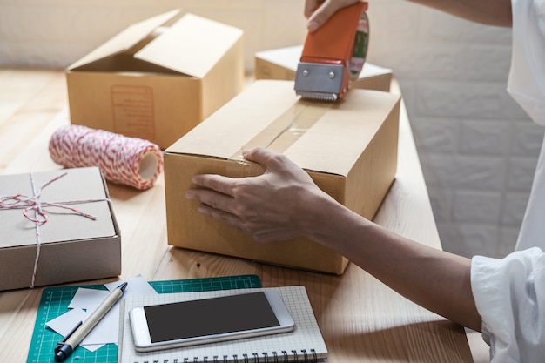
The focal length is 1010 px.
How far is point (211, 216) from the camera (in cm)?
107.1
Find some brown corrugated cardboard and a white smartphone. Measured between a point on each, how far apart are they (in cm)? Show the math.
Brown corrugated cardboard: pixel (304, 139), depth ≈ 110.6 cm
White smartphone: pixel (209, 319), depth ≈ 95.2 cm
Offset across the image ≈ 20.0 cm
Depth offset = 110.6 - 95.2 = 15.4 cm
Distance = √(offset across the image² + depth offset²) = √(20.0² + 15.4²) = 25.2 cm
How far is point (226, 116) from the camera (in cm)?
116.5
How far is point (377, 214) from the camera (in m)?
1.192
